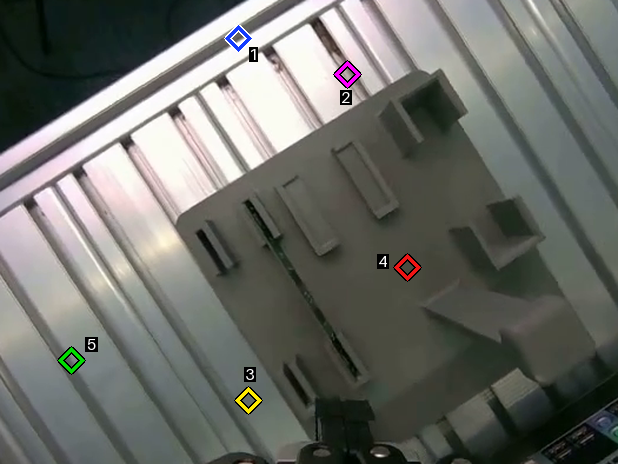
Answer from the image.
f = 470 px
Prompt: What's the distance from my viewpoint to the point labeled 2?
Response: Approximately 33.7 cm.

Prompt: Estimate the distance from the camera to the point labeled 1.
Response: Looks like 33.4 cm.

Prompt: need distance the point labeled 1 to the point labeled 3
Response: approx 25.7 cm

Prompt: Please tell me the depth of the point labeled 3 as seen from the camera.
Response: Somewhere near 32.6 cm.

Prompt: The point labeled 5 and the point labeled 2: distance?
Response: I'd say 28.2 cm.

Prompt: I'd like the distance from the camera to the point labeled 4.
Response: Looks like 32.4 cm.

